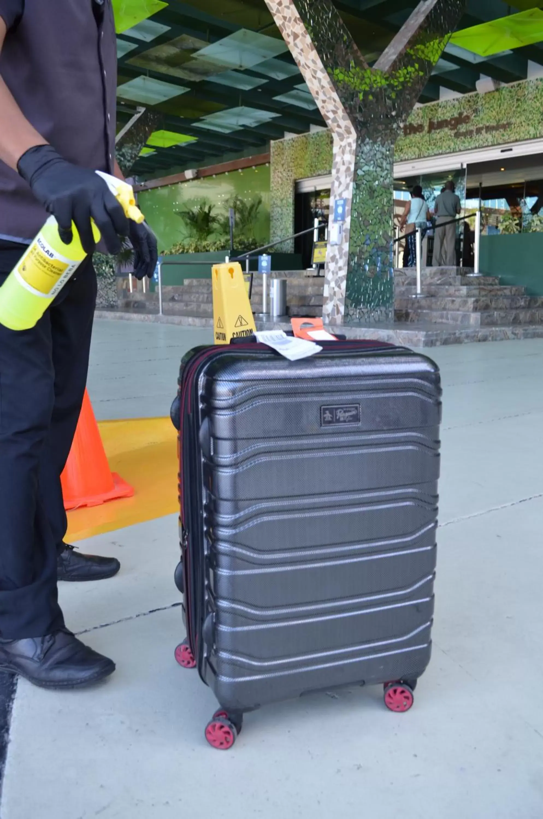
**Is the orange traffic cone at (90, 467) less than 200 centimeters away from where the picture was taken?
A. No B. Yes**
A.

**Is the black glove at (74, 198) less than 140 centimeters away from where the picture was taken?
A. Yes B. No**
B.

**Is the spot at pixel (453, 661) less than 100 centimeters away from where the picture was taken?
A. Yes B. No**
B.

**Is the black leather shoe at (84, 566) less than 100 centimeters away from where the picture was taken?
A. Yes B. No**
B.

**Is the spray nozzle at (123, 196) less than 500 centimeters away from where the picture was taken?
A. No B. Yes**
B.

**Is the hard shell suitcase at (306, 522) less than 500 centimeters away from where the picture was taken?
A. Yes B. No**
A.

